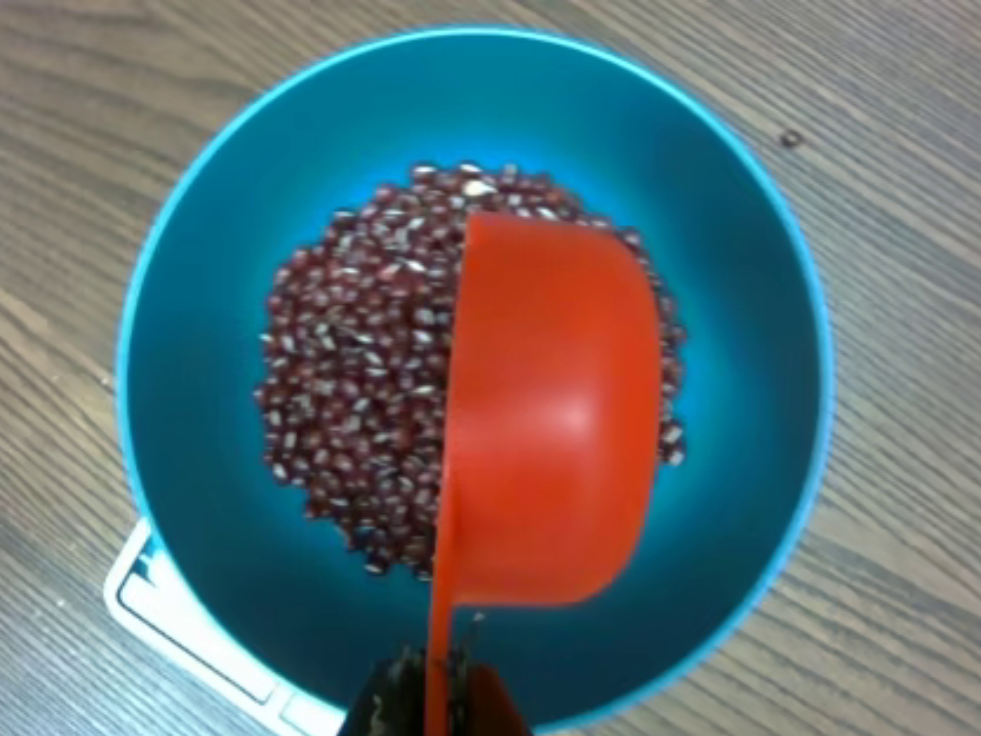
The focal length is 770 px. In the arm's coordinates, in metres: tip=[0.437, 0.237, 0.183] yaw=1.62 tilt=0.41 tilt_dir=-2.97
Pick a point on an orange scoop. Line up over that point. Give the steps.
Orange scoop: at (551, 407)
Where the gripper would land: (485, 506)
Gap right in the image ≈ 0.013 m
Gap up in the image ≈ 0.036 m
Image right, in the arm's axes = (cos(yaw), sin(yaw)) = (cos(1.62), sin(1.62)) = (-0.049, 0.999)
Image up, in the arm's axes = (-sin(yaw), cos(yaw)) = (-0.999, -0.049)
Move = gap right * image right + gap up * image up = 0.013 * (-0.049, 0.999) + 0.036 * (-0.999, -0.049) = (-0.037, 0.011) m
Target = tip + move = (0.437, 0.237) + (-0.037, 0.011) = (0.400, 0.248) m
Length of the move = sqrt((-0.037)^2 + 0.011^2) = 0.039 m
Already lined up (within 0.02 m)? 0.039 >= 0.02, so no
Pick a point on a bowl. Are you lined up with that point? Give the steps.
Bowl: at (490, 95)
Where the gripper would land: (485, 506)
Gap right in the image ≈ 0.003 m
Gap up in the image ≈ 0.117 m
Image right, in the arm's axes = (cos(yaw), sin(yaw)) = (cos(1.62), sin(1.62)) = (-0.049, 0.999)
Image up, in the arm's axes = (-sin(yaw), cos(yaw)) = (-0.999, -0.049)
Move = gap right * image right + gap up * image up = 0.003 * (-0.049, 0.999) + 0.117 * (-0.999, -0.049) = (-0.117, -0.003) m
Target = tip + move = (0.437, 0.237) + (-0.117, -0.003) = (0.320, 0.234) m
Length of the move = sqrt((-0.117)^2 + (-0.003)^2) = 0.117 m
Lined up (within 0.02 m)? 0.117 >= 0.02, so no
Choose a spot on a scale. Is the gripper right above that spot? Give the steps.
Scale: at (149, 598)
Where the gripper would land: (485, 506)
Gap right in the image ≈ -0.120 m
Gap up in the image ≈ -0.032 m
Image right, in the arm's axes = (cos(yaw), sin(yaw)) = (cos(1.62), sin(1.62)) = (-0.049, 0.999)
Image up, in the arm's axes = (-sin(yaw), cos(yaw)) = (-0.999, -0.049)
Move = gap right * image right + gap up * image up = -0.120 * (-0.049, 0.999) + (-0.032) * (-0.999, -0.049) = (0.038, -0.118) m
Target = tip + move = (0.437, 0.237) + (0.038, -0.118) = (0.475, 0.119) m
Length of the move = sqrt(0.038^2 + (-0.118)^2) = 0.124 m
Lined up (within 0.02 m)? 0.124 >= 0.02, so no
